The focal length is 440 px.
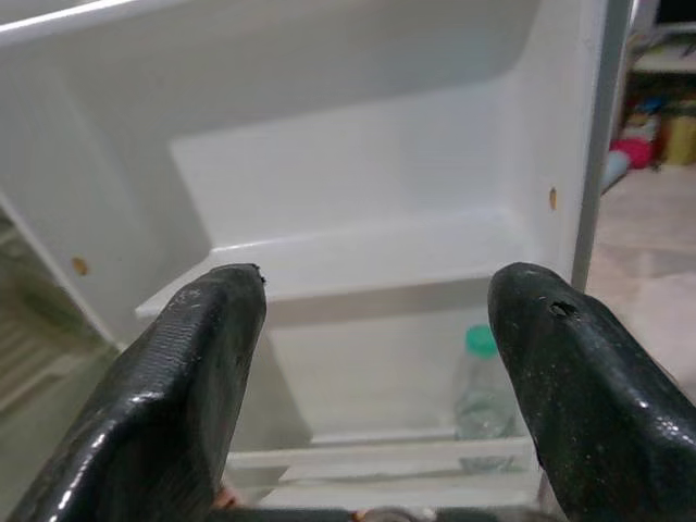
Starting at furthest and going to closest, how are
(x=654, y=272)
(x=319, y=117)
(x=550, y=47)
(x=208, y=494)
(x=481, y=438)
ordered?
(x=654, y=272) → (x=481, y=438) → (x=319, y=117) → (x=550, y=47) → (x=208, y=494)

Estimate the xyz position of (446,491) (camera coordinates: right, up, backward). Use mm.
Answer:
(105, -258, -492)

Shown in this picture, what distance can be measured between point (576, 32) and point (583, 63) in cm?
1.8

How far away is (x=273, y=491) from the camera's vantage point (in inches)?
20.95

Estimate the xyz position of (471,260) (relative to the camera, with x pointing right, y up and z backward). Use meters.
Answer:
(0.089, -0.001, -0.333)

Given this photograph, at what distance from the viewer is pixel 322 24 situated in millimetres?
287

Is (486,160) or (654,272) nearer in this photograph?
(486,160)

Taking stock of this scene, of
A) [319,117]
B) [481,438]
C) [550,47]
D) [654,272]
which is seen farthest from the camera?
[654,272]

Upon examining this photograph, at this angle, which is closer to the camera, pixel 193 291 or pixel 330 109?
pixel 193 291

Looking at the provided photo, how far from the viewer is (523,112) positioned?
0.990 ft

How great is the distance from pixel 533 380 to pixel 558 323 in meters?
0.015

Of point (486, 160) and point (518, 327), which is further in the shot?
point (486, 160)

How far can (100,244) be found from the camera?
1.106 ft

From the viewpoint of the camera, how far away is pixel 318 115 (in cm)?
32.8

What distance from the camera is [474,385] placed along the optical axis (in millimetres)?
491

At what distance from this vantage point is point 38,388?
20.02 inches

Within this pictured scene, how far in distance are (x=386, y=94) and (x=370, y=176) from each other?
0.066m

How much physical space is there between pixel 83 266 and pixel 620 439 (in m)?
0.358

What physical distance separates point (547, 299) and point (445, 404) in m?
0.473

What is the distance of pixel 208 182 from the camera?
14.64 inches

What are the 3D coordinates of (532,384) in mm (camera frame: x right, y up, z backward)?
(33, -23, -81)

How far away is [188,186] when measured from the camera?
1.223ft

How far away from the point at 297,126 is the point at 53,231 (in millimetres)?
187
